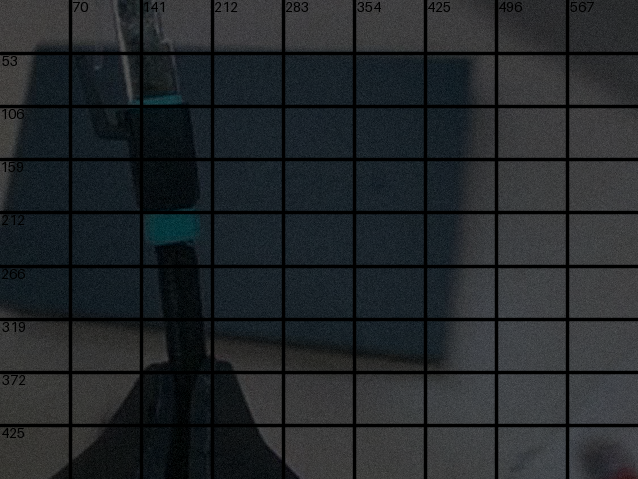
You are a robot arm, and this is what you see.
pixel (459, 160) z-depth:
11 in
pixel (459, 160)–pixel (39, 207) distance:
6 in
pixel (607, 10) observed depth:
13 in
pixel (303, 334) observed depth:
11 in
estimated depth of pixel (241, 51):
12 in
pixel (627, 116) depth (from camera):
12 in
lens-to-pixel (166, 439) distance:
4 in
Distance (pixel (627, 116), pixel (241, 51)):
5 in
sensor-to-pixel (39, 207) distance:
12 in
